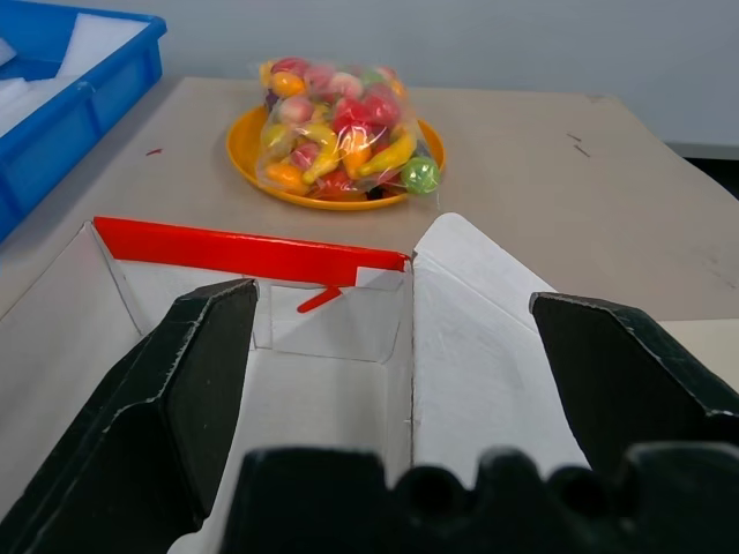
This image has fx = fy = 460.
Checking pixel (102, 154) against pixel (637, 364), the farther from the camera turns out to be pixel (102, 154).
The depth gap between pixel (419, 301) and the farther pixel (372, 344) is 6.0 cm.
The z-distance from the camera to pixel (226, 429) is 7.7 cm.
The depth of pixel (423, 454) is 12.5 cm.
